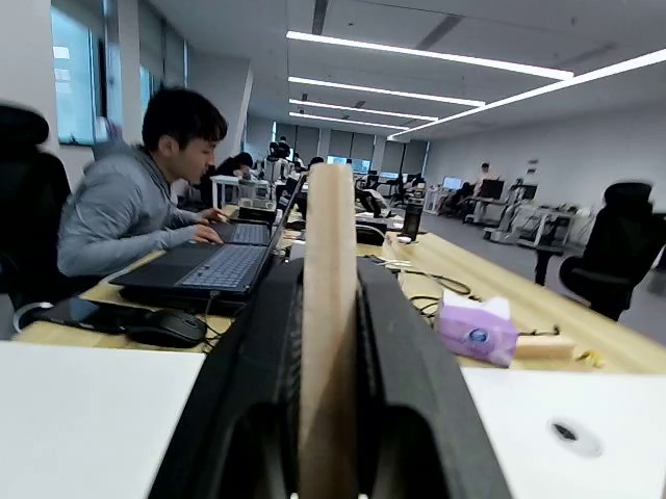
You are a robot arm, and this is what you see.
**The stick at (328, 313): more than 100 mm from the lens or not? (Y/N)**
N

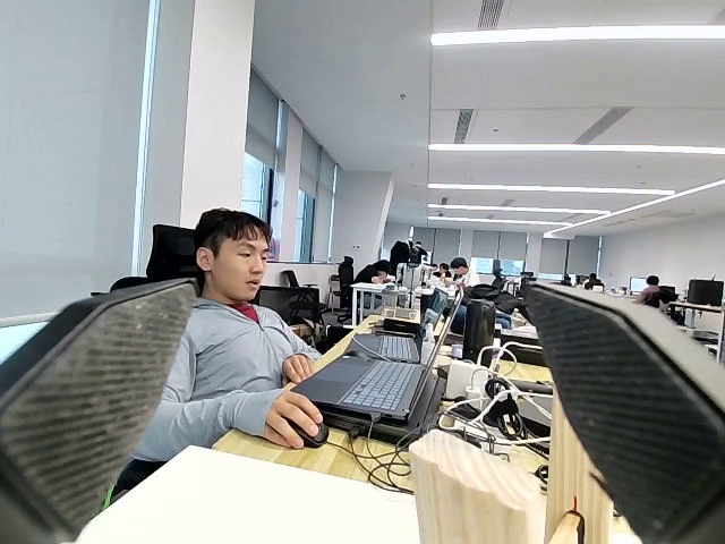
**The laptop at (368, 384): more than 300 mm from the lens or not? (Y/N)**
Y

